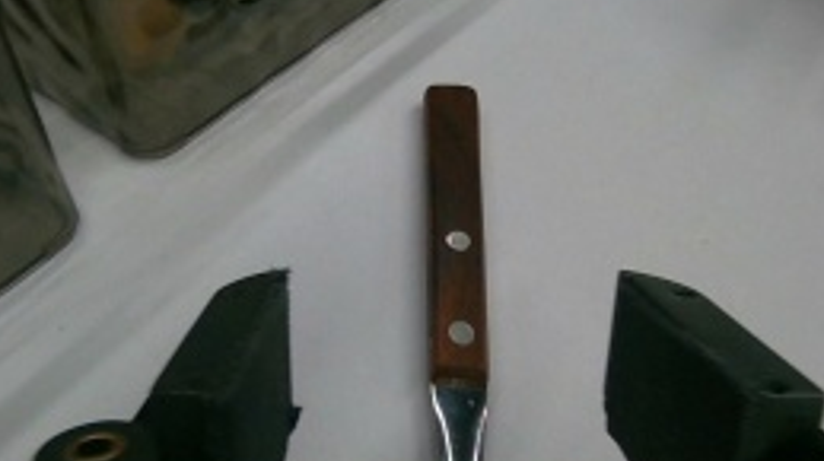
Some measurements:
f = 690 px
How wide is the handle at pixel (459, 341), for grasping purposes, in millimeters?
About 13 mm.
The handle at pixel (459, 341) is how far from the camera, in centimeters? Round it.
The depth is 15 cm.
